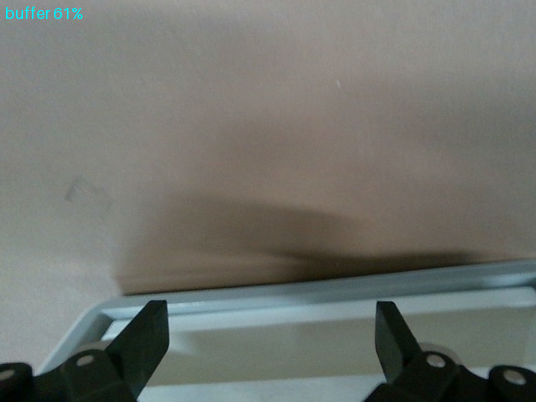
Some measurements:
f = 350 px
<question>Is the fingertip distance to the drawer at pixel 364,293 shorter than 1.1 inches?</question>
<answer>Nope</answer>
